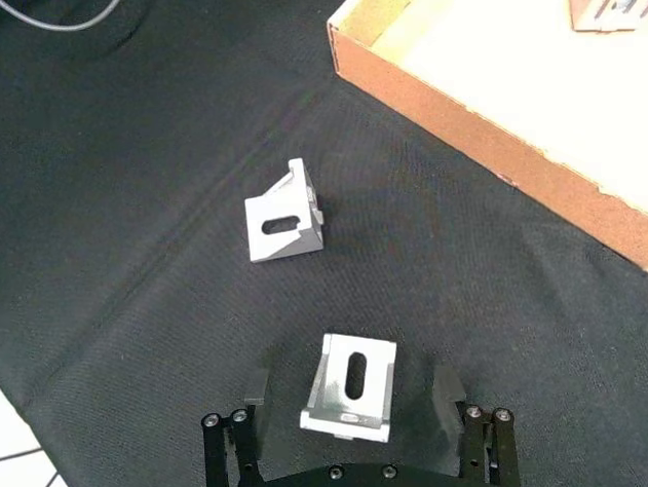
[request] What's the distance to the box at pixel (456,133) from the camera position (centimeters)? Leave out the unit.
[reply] 21.0
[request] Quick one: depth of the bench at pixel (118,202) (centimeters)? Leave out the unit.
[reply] 24.2
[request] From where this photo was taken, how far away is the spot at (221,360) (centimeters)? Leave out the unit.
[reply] 20.9
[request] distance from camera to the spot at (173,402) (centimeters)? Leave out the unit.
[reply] 20.7
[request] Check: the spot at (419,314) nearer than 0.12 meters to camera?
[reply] Nope.
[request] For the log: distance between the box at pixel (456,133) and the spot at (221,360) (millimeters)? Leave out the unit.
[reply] 170
